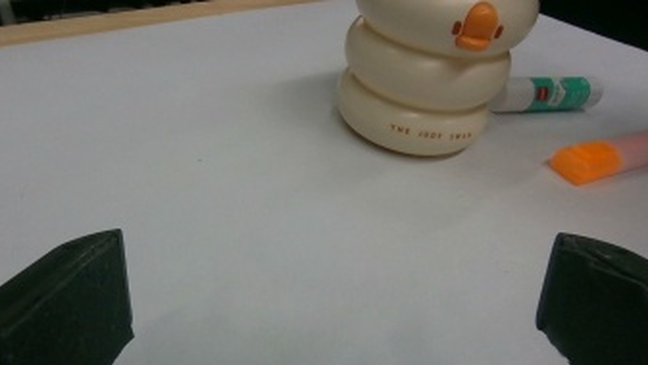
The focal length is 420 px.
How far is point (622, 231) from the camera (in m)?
0.241
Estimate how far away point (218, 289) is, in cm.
18.2
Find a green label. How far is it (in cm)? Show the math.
Location: (562, 93)
Edge pixels: (559, 79), (559, 110)
Apparent size = 110 - 79 = 31 px
Actual size ≈ 2.4 cm
Distance from the camera = focal length × actual size / apparent size = 420 × 2.4 / 31 = 32.5 cm
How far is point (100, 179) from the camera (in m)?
0.223
